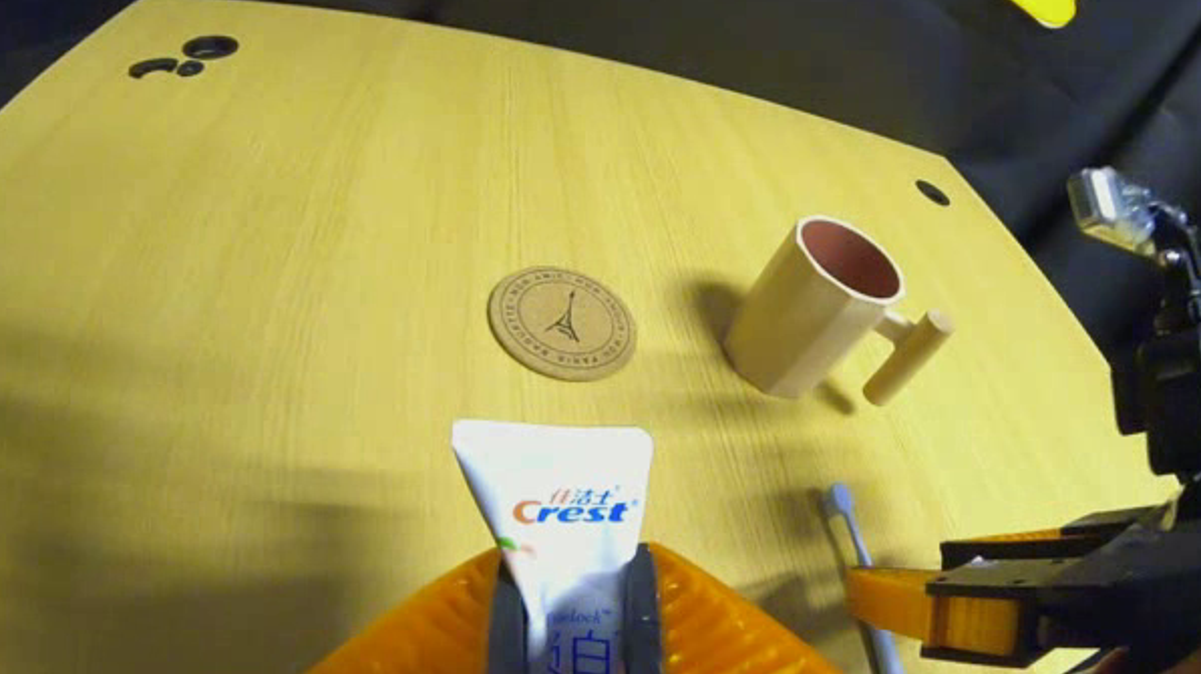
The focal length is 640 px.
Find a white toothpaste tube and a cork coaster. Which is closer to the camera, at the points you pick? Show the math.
White toothpaste tube: pixel (554, 473), depth: about 12.3 cm
Cork coaster: pixel (562, 322), depth: about 38.8 cm
Comparison: 12.3 < 38.8
Closer to the camera: white toothpaste tube
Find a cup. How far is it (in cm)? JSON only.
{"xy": [821, 292], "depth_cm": 34.4}
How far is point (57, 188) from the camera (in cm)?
32.1
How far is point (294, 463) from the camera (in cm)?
26.7
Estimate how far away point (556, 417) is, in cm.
33.7
